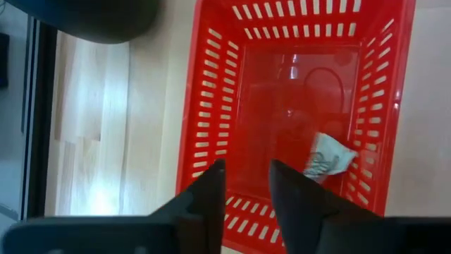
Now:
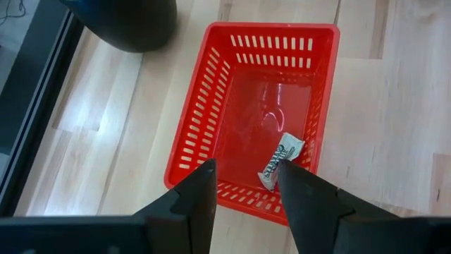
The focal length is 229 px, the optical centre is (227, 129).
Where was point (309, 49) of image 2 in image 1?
[355, 10]
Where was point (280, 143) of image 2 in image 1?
[318, 149]
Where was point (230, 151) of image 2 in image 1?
[252, 158]
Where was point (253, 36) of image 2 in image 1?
[265, 3]
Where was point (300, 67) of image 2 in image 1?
[339, 36]
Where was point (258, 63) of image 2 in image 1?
[277, 37]
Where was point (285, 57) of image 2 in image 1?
[316, 25]
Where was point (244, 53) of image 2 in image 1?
[255, 27]
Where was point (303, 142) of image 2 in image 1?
[351, 148]
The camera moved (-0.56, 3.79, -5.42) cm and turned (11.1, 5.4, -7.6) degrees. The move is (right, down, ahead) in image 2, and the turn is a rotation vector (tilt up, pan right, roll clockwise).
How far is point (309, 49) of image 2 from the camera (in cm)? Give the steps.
Same point in image 1: (355, 10)
Lens distortion: small
With the camera's turn undone = (355, 10) rotated by (-11.1, -5.4, 7.6) degrees = (331, 80)
Parallax in y = 80 - 49 = 31 px
Pixels from centre = 80 - 129 = -49 px
Depth = (focal length · move down - pixels from centre · move ahead) / parallax = (229 · 3.79 - (-49) · (-5.42)) / 31 = (867.91 - 265.58) / 31 = 602.33 / 31 = 19.4 cm
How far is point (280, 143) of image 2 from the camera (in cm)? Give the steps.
Same point in image 1: (318, 149)
Lens distortion: small
With the camera's turn undone = (318, 149) rotated by (-11.1, -5.4, 7.6) degrees = (291, 204)
Parallax in y = 204 - 143 = 61 px
Pixels from centre = 204 - 129 = 75 px
Depth = (focal length · move down - pixels from centre · move ahead) / parallax = (229 · 3.79 - 75 · (-5.42)) / 61 = (867.91 - (-406.5)) / 61 = 1274.41 / 61 = 20.9 cm
